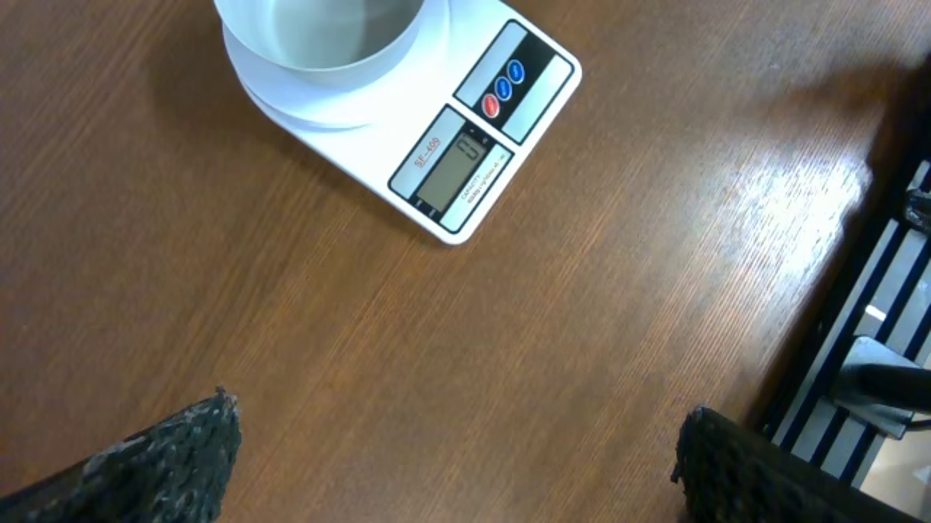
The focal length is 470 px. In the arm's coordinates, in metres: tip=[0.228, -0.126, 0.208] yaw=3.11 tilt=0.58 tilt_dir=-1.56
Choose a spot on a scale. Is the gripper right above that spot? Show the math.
Scale: at (431, 132)
Going straight down, the gripper lands at: (473, 352)
Gap right in the image ≈ -0.028 m
Gap up in the image ≈ 0.141 m
Image right, in the arm's axes = (cos(yaw), sin(yaw)) = (cos(3.11), sin(3.11)) = (-1.000, 0.032)
Image up, in the arm's axes = (-sin(yaw), cos(yaw)) = (-0.032, -1.000)
Move = gap right × image right + gap up × image up = -0.028 × (-1.000, 0.032) + 0.141 × (-0.032, -1.000) = (0.023, -0.142) m
New position = tip + move = (0.228, -0.126) + (0.023, -0.142) = (0.251, -0.268) m
Length of the move = √(0.023² + (-0.142)²) = 0.144 m
Lined up (within 0.02 m)? 0.144 ≥ 0.02, so no
